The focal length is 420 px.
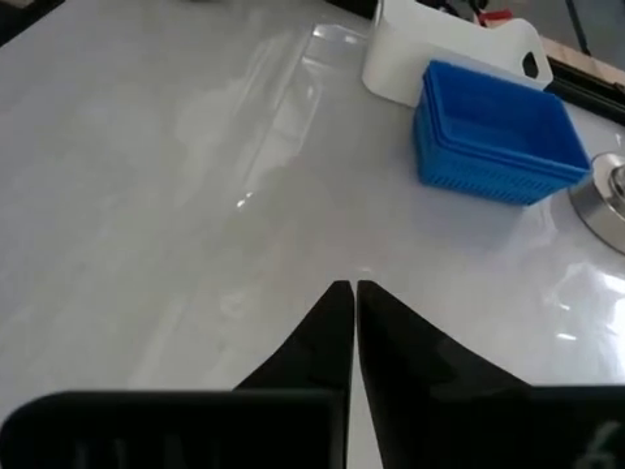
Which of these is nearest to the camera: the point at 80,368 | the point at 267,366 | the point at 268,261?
the point at 267,366

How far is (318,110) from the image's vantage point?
42.6 cm

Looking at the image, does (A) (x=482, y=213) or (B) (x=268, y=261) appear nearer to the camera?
(B) (x=268, y=261)

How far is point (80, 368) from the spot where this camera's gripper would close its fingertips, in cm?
21.0

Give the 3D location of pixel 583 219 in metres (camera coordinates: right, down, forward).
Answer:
(0.292, -0.016, 0.446)

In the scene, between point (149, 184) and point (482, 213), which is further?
point (482, 213)

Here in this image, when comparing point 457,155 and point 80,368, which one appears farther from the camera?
point 457,155

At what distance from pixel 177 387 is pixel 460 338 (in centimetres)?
20.7

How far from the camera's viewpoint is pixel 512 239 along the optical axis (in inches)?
15.78

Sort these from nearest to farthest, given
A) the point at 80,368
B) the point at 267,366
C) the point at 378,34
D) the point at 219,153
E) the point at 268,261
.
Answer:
the point at 267,366, the point at 80,368, the point at 268,261, the point at 219,153, the point at 378,34

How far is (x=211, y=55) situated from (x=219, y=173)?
154mm

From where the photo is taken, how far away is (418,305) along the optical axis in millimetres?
330

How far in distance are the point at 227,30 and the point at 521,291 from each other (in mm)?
396

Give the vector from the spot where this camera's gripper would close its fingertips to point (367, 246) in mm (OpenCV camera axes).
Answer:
(32, -9, 240)

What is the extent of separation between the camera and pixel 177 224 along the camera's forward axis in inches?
12.36

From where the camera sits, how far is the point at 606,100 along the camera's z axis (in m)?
0.598

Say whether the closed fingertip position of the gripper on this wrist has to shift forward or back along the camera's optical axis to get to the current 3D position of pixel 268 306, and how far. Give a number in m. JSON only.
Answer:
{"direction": "forward", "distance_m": 0.188}

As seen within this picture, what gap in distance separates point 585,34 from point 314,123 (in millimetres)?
3516

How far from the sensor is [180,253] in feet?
0.991

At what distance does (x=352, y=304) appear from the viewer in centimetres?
9.0

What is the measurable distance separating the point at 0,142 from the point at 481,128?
0.441 metres

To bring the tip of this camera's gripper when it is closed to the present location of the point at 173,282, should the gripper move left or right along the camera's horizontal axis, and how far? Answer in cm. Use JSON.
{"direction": "left", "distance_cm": 10.7}

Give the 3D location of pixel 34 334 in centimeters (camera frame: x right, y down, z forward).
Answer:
(-16.2, 5.8, 24.9)

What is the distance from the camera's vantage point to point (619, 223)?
42.6cm

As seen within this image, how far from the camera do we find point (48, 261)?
10.82 inches

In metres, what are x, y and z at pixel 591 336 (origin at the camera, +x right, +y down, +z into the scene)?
(0.243, 0.089, 0.360)

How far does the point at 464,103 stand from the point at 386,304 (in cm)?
40.8
